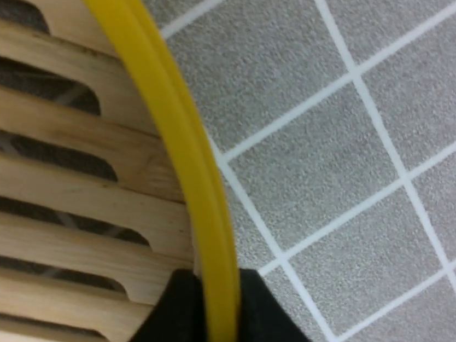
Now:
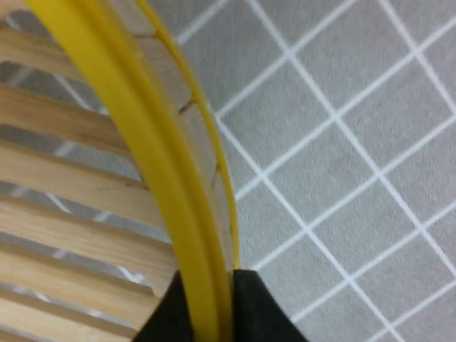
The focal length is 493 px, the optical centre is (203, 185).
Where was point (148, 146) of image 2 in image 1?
moved
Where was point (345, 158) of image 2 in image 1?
[360, 146]
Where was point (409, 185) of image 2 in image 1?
[443, 200]
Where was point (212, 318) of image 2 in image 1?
moved
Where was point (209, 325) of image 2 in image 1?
moved
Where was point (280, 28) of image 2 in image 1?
out of view
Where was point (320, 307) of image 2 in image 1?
out of view
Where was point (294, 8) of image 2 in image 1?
out of view
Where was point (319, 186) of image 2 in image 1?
[311, 189]
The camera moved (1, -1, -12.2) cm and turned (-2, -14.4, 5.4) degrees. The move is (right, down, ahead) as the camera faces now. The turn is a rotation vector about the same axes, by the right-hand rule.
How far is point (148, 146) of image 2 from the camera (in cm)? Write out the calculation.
In image 1: it moved, so can't triangulate
Estimated depth ≈ 7.2 cm
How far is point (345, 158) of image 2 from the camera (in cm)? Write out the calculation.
In image 1: (360, 146)
Lens distortion: small
Corrected for the turn = (360, 146) rotated by (2, 14.4, -5.4) degrees = (507, 100)
Disparity in x = 507 - 345 = 162 px
Pixels from centre = 507 - 203 = 304 px
Depth = (focal length × move right - pixels from centre × move ahead) / disparity = (493 × 1 - 304 × (-12.2)) / 162 = (493 - (-3708.8)) / 162 = 4201.8 / 162 = 25.9 cm
